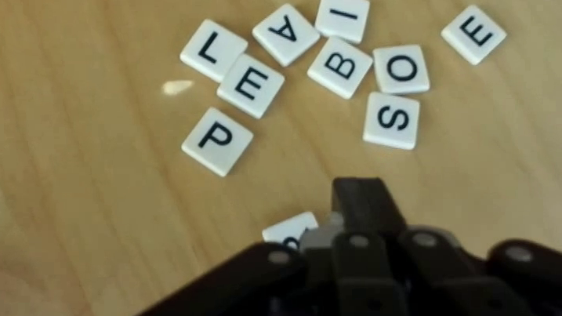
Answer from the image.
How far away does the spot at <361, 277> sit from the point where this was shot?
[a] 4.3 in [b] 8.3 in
[a] 4.3 in
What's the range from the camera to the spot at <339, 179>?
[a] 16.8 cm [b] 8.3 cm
[a] 16.8 cm
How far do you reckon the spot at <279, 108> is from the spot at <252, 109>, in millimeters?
11 mm.
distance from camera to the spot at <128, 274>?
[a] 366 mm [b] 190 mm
[b] 190 mm
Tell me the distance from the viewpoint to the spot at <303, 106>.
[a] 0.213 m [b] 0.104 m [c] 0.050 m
[a] 0.213 m
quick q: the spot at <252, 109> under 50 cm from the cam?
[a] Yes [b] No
[a] Yes
